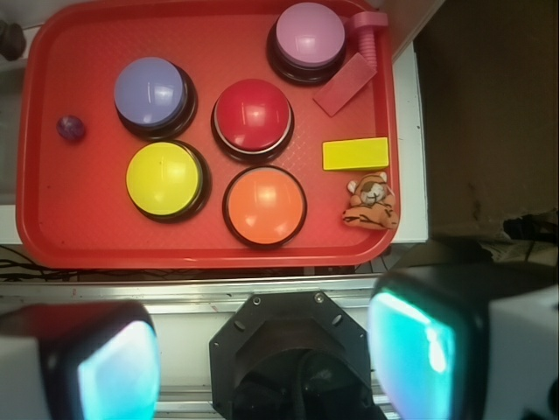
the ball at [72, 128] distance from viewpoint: 28.7 cm
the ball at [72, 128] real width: 2.9 cm
